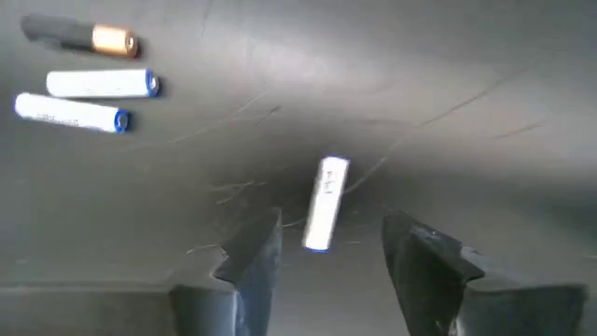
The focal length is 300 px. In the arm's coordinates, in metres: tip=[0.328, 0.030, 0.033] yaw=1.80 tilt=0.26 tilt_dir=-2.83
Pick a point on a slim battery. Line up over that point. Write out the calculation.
Slim battery: at (330, 180)
Spot straight below the gripper: (326, 207)
Error right in the image ≈ 0.002 m
Error up in the image ≈ 0.012 m
Image right, in the arm's axes = (cos(yaw), sin(yaw)) = (cos(1.80), sin(1.80)) = (-0.227, 0.974)
Image up, in the arm's axes = (-sin(yaw), cos(yaw)) = (-0.974, -0.227)
Move = error right × image right + error up × image up = 0.002 × (-0.227, 0.974) + 0.012 × (-0.974, -0.227) = (-0.012, -0.001) m
Goal = tip + move = (0.328, 0.030) + (-0.012, -0.001) = (0.316, 0.029) m
Distance to move = √((-0.012)² + (-0.001)²) = 0.012 m
Lined up already (within 0.02 m)? 0.012 < 0.02, so yes
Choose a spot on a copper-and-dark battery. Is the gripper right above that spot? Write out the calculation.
Copper-and-dark battery: at (96, 37)
Spot straight below the gripper: (326, 207)
Error right in the image ≈ -0.095 m
Error up in the image ≈ 0.071 m
Image right, in the arm's axes = (cos(yaw), sin(yaw)) = (cos(1.80), sin(1.80)) = (-0.227, 0.974)
Image up, in the arm's axes = (-sin(yaw), cos(yaw)) = (-0.974, -0.227)
Move = error right × image right + error up × image up = -0.095 × (-0.227, 0.974) + 0.071 × (-0.974, -0.227) = (-0.048, -0.109) m
Goal = tip + move = (0.328, 0.030) + (-0.048, -0.109) = (0.280, -0.079) m
Distance to move = √((-0.048)² + (-0.109)²) = 0.119 m
Lined up (within 0.02 m)? 0.119 ≥ 0.02, so no
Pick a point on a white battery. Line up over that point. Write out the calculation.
White battery: at (38, 107)
Spot straight below the gripper: (326, 207)
Error right in the image ≈ -0.120 m
Error up in the image ≈ 0.042 m
Image right, in the arm's axes = (cos(yaw), sin(yaw)) = (cos(1.80), sin(1.80)) = (-0.227, 0.974)
Image up, in the arm's axes = (-sin(yaw), cos(yaw)) = (-0.974, -0.227)
Move = error right × image right + error up × image up = -0.120 × (-0.227, 0.974) + 0.042 × (-0.974, -0.227) = (-0.014, -0.126) m
Goal = tip + move = (0.328, 0.030) + (-0.014, -0.126) = (0.314, -0.096) m
Distance to move = √((-0.014)² + (-0.126)²) = 0.127 m
Lined up already (within 0.02 m)? 0.127 ≥ 0.02, so no
